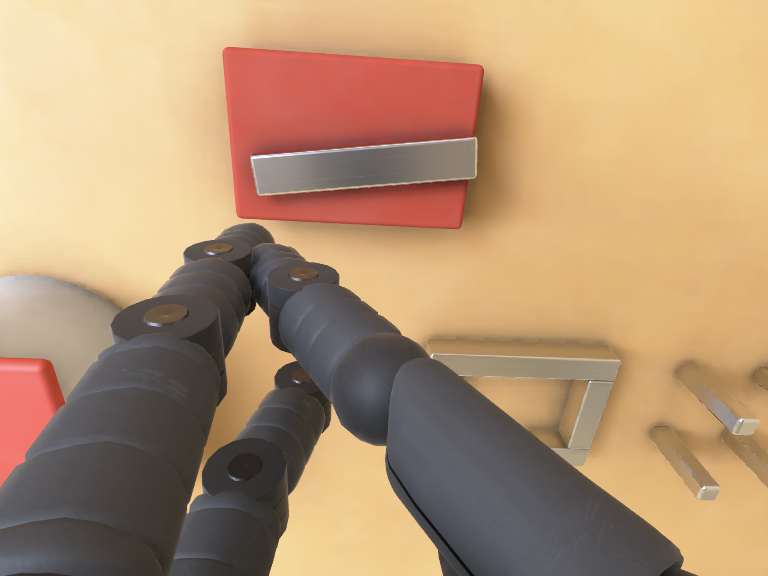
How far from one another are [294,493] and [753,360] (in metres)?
0.37

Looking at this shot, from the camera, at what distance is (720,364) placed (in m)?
0.33

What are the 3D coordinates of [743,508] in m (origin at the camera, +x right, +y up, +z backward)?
(0.324, -0.199, -0.401)

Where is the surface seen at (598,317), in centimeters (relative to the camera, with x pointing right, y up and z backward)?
(14.8, -2.0, -30.6)

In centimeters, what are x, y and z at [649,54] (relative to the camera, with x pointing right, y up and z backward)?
(14.0, 12.3, -23.5)

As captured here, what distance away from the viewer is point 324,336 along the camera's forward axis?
0.08 m

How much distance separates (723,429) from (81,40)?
0.51 m

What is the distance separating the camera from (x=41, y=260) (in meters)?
0.28

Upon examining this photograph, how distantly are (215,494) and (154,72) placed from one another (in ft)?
0.74

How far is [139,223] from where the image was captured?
0.27 m

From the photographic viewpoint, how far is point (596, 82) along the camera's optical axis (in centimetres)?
24.0

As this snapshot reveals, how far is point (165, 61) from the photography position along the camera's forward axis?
0.754ft

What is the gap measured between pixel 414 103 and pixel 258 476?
0.18 m

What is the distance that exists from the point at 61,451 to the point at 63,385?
0.733 feet

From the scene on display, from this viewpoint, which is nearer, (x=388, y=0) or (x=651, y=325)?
(x=388, y=0)

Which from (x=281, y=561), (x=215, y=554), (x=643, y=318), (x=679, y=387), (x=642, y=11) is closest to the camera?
(x=215, y=554)

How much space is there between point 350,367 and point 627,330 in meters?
0.30

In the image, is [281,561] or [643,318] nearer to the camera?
[643,318]

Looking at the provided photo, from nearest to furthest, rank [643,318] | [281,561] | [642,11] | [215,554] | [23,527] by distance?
1. [23,527]
2. [215,554]
3. [642,11]
4. [643,318]
5. [281,561]

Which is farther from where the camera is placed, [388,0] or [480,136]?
[480,136]

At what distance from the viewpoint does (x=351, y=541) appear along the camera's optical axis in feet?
1.33

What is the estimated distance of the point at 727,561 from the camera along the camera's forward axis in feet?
1.43

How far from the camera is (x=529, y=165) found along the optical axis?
25.9cm
